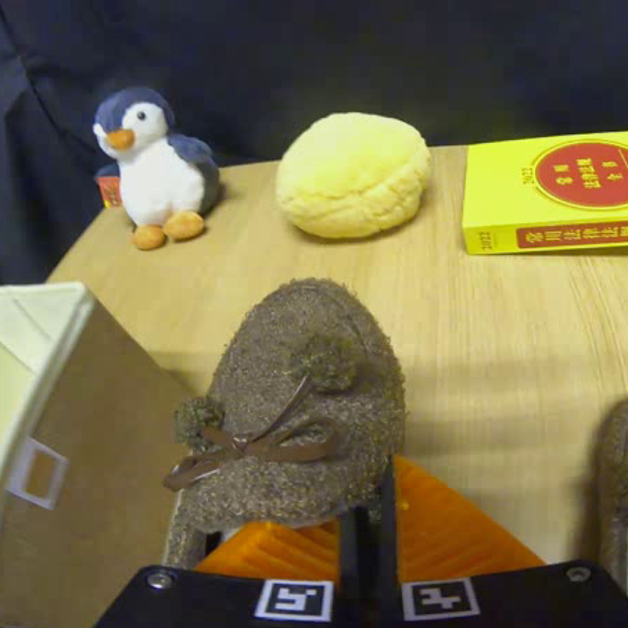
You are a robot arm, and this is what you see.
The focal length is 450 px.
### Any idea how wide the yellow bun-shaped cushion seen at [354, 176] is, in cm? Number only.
16

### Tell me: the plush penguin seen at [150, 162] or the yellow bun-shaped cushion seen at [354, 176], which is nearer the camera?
yellow bun-shaped cushion

